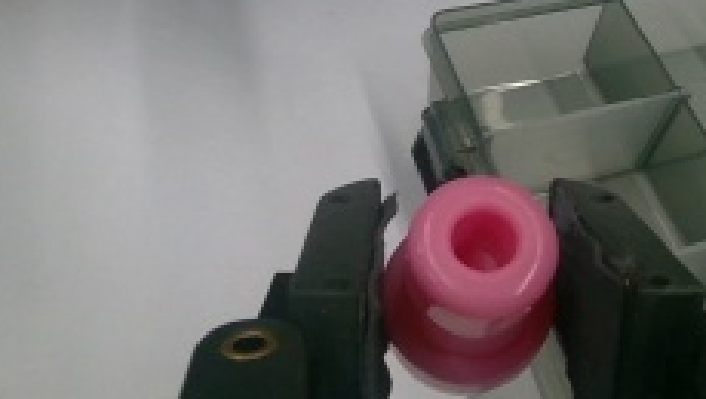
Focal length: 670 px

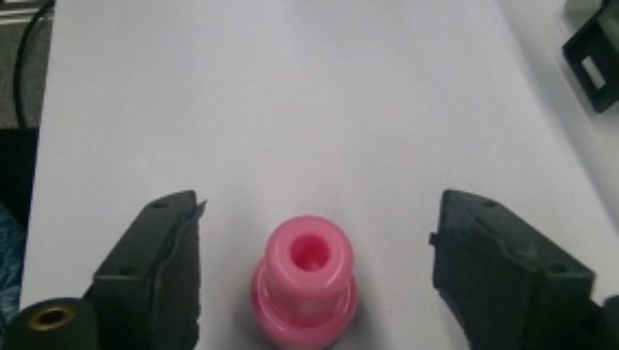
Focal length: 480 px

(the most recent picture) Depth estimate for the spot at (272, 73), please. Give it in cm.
Approx. 16.3 cm.
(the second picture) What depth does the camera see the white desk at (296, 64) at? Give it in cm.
Approx. 16.5 cm.
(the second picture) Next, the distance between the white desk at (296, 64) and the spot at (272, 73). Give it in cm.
Approx. 0.9 cm.
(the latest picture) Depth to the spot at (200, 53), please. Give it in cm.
Approx. 16.5 cm.
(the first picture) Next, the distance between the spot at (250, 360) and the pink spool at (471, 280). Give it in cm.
Approx. 3.0 cm.
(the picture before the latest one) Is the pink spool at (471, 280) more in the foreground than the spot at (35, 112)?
Yes.
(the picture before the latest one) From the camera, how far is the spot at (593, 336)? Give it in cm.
Approx. 7.8 cm.
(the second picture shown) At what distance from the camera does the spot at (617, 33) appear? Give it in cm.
Approx. 14.8 cm.
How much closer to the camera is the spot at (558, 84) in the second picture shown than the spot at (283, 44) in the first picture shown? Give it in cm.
9.1 cm.
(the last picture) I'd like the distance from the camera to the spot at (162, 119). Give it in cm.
Approx. 15.0 cm.
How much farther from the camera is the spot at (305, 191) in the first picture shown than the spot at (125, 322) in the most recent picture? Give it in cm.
16.2 cm.
